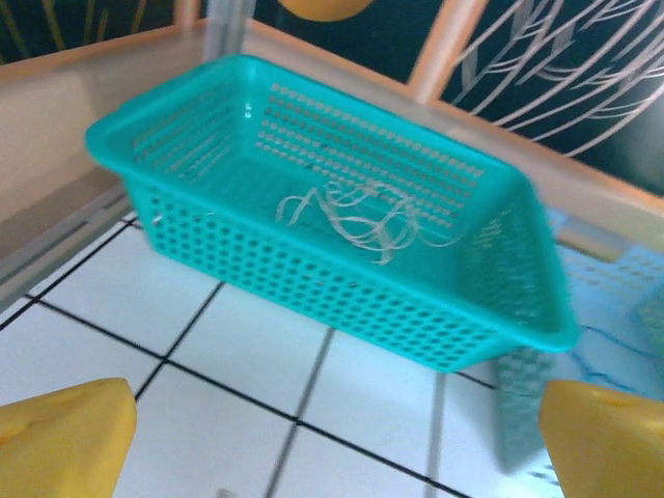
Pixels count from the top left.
Judging by depth only, is pixel (382, 339) nearer to the viewer than pixel (608, 109)? -> Yes.
Need to know the nearer one: pixel (40, 336) or pixel (633, 405). -> Pixel (633, 405).
Please report the distance between the lens and pixel (193, 137). I need it in cm. -> 38.4 cm.
What is the depth value of pixel (107, 323) (cm)? -> 28.4 cm.
